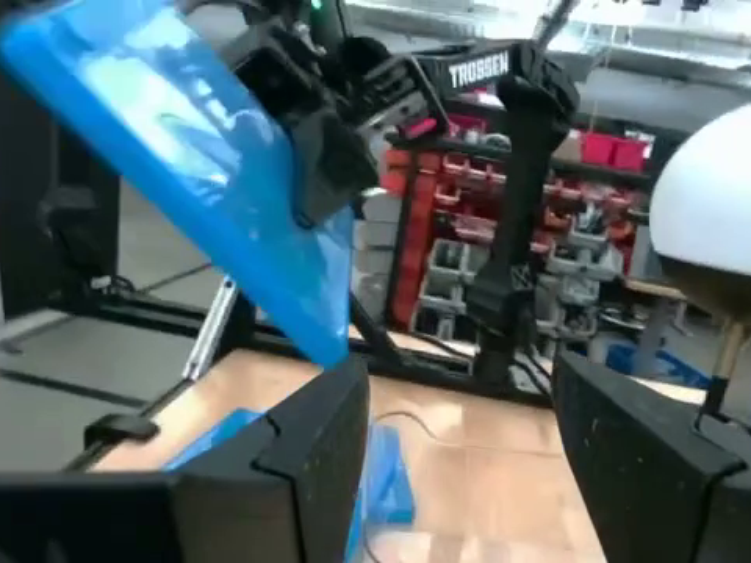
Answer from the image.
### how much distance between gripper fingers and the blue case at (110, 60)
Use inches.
About 7 in

